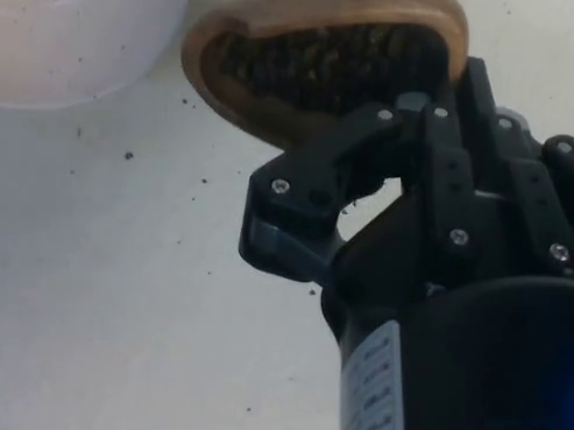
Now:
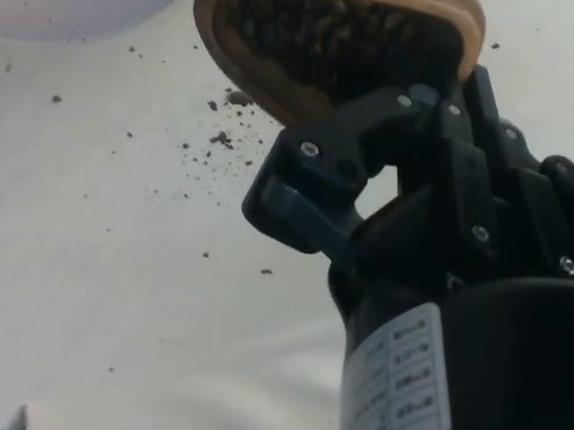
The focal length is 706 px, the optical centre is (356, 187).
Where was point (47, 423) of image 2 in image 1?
out of view
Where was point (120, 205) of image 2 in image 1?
[213, 248]
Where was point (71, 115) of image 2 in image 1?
[145, 168]
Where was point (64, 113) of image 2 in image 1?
[139, 167]
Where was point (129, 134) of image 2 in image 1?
[203, 180]
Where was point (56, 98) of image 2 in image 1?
[129, 154]
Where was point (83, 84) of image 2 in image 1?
[147, 138]
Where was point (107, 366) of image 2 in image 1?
[244, 404]
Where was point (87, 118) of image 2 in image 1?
[160, 169]
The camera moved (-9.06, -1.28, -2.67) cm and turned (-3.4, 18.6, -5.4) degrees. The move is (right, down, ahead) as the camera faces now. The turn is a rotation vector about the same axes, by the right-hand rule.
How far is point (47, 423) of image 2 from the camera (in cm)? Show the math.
In image 1: out of view, so can't triangulate
Estimated depth ≈ 55.2 cm
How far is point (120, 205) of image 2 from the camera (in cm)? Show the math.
In image 1: (213, 248)
Lens distortion: small
With the camera's turn undone = (213, 248) rotated by (3.4, -18.6, 5.4) degrees = (-55, 184)
Parallax in x = -55 - 120 = -175 px
Pixels from centre = -55 - 356 = -411 px
Depth = (focal length * move right - pixels from centre * move ahead) / parallax = (706 * (-9.06) - (-411) * (-2.67)) / (-175) = (-6396.36 - 1097.37) / (-175) = -7493.73 / (-175) = 42.8 cm
